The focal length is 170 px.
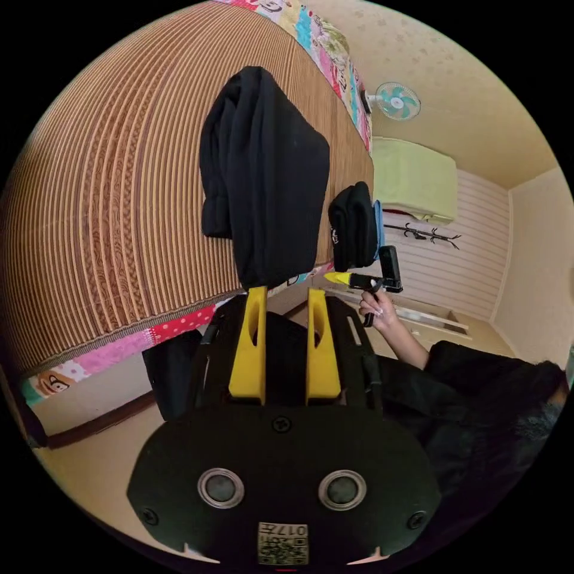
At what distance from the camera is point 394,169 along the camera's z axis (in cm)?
147.0

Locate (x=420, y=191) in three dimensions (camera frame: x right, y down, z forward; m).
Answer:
(1.612, -1.266, 1.454)

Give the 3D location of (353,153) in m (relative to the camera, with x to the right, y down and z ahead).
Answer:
(0.333, -0.733, 0.656)

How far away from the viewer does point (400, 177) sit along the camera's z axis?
148.8 cm

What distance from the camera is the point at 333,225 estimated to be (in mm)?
561

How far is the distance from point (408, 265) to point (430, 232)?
1.937 feet

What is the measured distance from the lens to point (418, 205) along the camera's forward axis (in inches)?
60.53

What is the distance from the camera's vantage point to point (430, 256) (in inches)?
73.85

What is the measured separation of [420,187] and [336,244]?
199.3cm

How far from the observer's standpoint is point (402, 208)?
5.612 feet

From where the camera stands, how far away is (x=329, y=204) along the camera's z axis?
541 mm

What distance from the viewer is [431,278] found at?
1.96 m

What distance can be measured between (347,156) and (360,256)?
484 mm

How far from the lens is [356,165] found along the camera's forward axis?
72.0 centimetres

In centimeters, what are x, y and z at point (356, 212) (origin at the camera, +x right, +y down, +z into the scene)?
(24.4, -29.9, 54.3)
